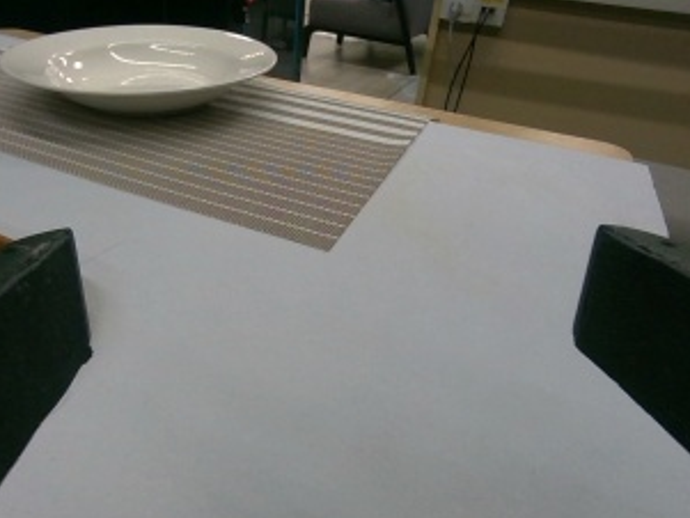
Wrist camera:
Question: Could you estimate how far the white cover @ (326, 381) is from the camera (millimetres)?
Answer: In this image, the depth of the white cover @ (326, 381) is roughly 178 mm.

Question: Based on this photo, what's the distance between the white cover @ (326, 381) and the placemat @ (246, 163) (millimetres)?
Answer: The vector from the white cover @ (326, 381) to the placemat @ (246, 163) has a length of 185 mm.

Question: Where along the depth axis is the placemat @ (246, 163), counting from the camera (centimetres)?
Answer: The depth of the placemat @ (246, 163) is 31.9 cm.

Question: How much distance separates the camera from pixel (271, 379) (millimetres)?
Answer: The range from the camera to pixel (271, 379) is 177 mm.

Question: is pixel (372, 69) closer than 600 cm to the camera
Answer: Yes.

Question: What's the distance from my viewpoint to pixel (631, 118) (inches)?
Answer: Pixel (631, 118) sits 55.2 in from the camera.

